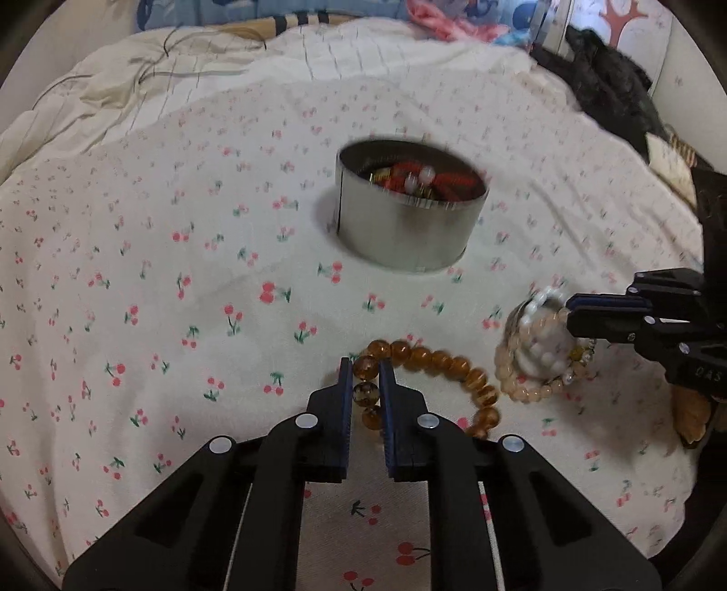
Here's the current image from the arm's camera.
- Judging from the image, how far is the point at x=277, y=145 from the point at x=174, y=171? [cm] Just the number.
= 10.4
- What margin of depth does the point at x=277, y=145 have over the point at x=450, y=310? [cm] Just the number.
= 8.0
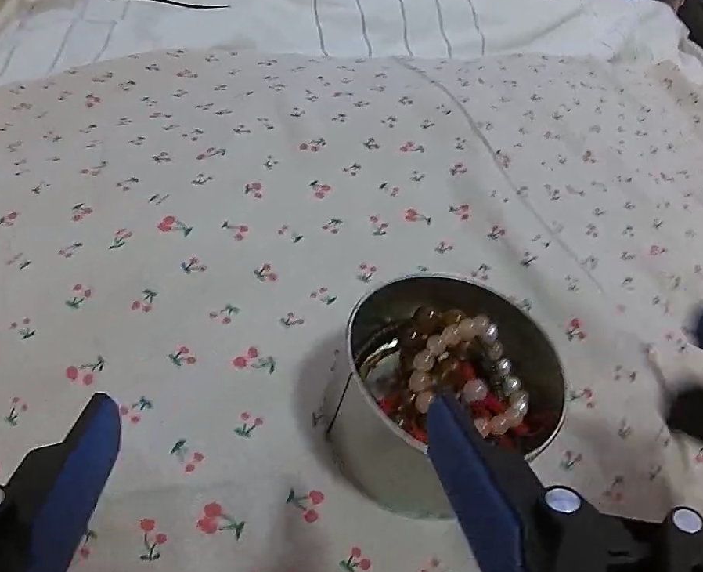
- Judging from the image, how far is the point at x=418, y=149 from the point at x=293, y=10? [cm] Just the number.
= 26.4
